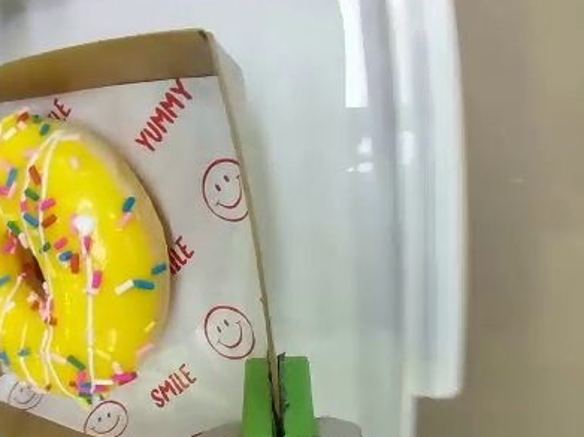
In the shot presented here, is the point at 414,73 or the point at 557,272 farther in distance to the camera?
the point at 557,272

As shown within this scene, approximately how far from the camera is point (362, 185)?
0.601 feet

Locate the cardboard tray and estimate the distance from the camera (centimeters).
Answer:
[87, 58], 14.4 centimeters

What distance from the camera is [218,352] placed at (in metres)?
0.17

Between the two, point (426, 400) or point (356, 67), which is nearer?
point (356, 67)

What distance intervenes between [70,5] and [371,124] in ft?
0.38

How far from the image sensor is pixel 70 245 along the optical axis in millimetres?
145

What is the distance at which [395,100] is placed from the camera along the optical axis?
163mm

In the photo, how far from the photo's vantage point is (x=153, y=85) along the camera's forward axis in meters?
0.15

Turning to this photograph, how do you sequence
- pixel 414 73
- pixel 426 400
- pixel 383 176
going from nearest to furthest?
pixel 414 73
pixel 383 176
pixel 426 400

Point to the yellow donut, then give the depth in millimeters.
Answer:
(102, 242), 145 millimeters

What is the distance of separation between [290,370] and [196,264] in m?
0.05

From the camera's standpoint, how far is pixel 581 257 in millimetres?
186

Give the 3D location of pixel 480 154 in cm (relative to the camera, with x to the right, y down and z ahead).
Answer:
(6.7, -2.3, 18.3)

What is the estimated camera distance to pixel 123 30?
0.18 metres

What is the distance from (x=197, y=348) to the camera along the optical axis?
17.0 centimetres

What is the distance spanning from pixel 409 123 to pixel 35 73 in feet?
0.38

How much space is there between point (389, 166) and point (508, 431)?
4.90 inches

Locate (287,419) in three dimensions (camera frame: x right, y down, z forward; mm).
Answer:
(-1, 45, 114)
